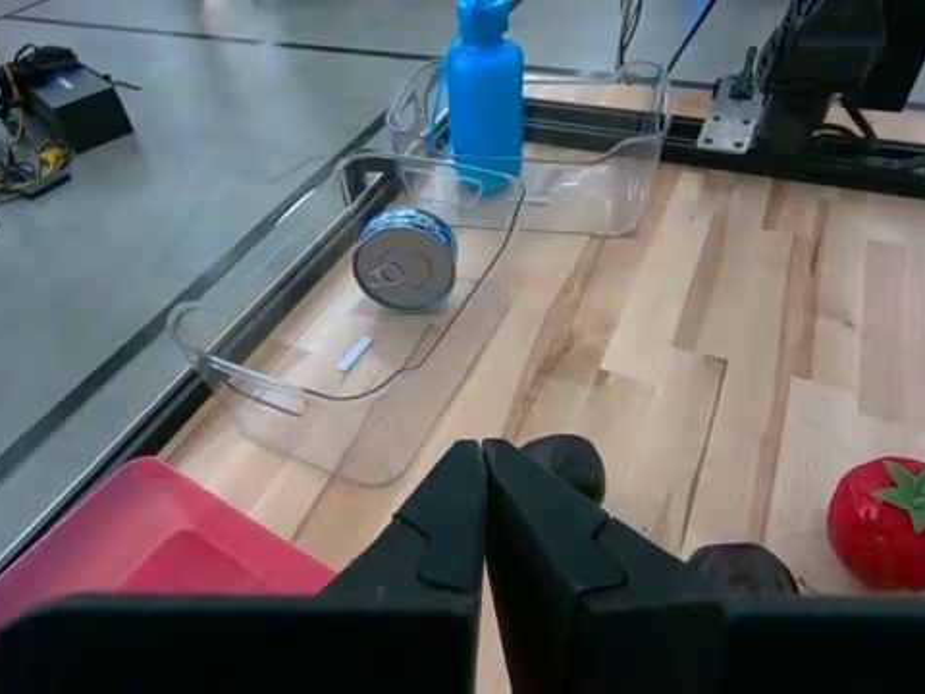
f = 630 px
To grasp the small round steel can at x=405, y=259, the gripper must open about 84 millimetres.
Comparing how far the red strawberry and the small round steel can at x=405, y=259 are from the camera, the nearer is the red strawberry.
